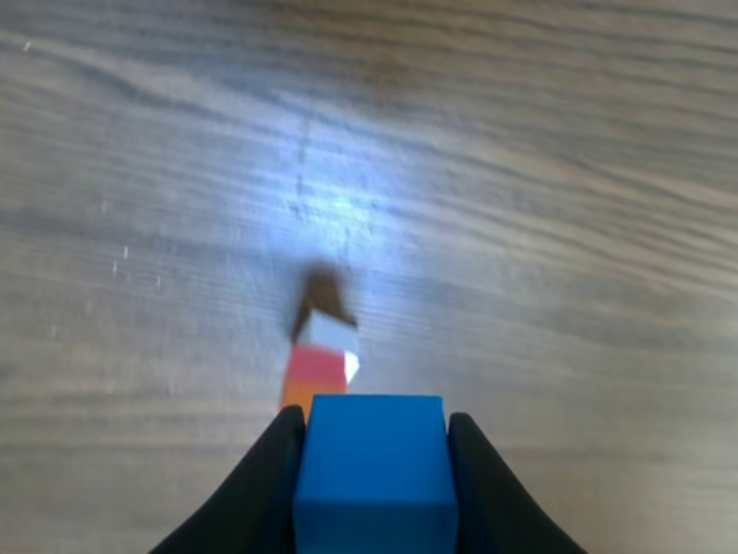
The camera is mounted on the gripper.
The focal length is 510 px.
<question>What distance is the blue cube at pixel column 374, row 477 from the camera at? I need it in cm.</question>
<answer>7.5 cm.</answer>
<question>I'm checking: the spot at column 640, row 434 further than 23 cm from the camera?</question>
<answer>Yes.</answer>
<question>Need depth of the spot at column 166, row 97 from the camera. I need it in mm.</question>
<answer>207 mm.</answer>
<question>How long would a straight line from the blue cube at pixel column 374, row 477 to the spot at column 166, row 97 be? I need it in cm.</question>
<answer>18.7 cm.</answer>
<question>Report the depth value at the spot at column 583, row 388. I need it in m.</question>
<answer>0.286 m.</answer>
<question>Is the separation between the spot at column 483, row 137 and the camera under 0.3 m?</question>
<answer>Yes.</answer>
